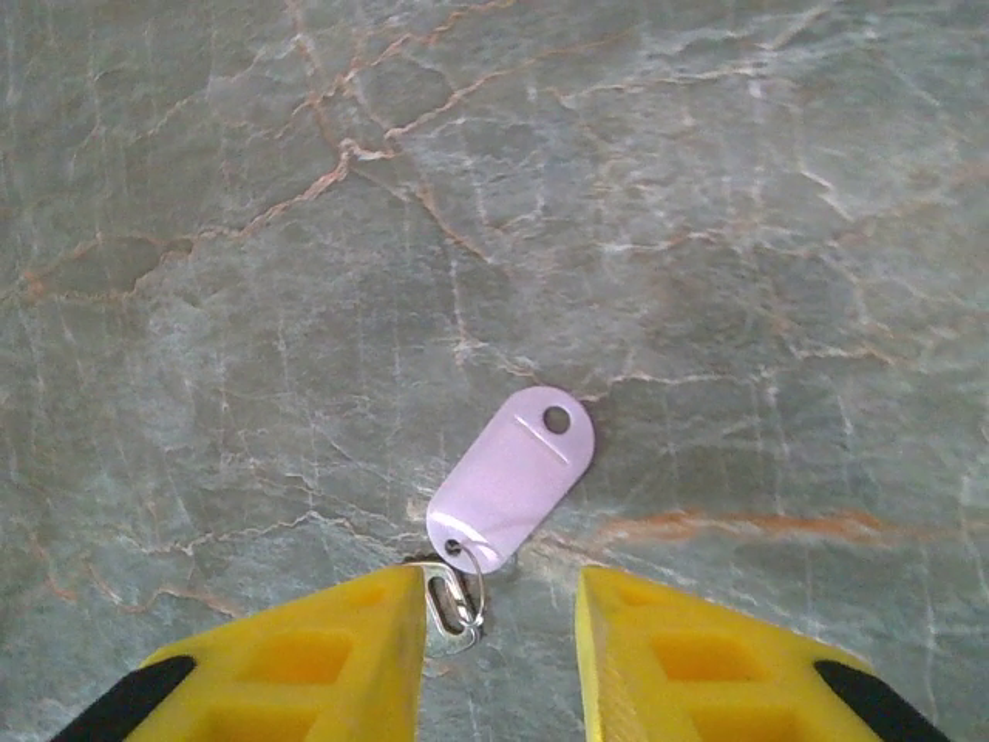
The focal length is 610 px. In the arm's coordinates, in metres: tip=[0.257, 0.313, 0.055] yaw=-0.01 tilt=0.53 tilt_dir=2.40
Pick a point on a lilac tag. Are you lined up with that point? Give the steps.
Lilac tag: pixel (513, 478)
Where the gripper would land: (575, 514)
Error right in the image ≈ -0.012 m
Error up in the image ≈ 0.008 m
Image right, in the arm's axes = (cos(yaw), sin(yaw)) = (cos(-0.01), sin(-0.01)) = (1.000, -0.010)
Image up, in the arm's axes = (-sin(yaw), cos(yaw)) = (0.010, 1.000)
Move = error right · image right + error up · image up = -0.012 · (1.000, -0.010) + 0.008 · (0.010, 1.000) = (-0.012, 0.008) m
Target = tip + move = (0.257, 0.313) + (-0.012, 0.008) = (0.245, 0.321) m
Length of the move = √((-0.012)² + 0.008²) = 0.014 m
Lined up (within 0.02 m)? 0.014 < 0.02, so yes
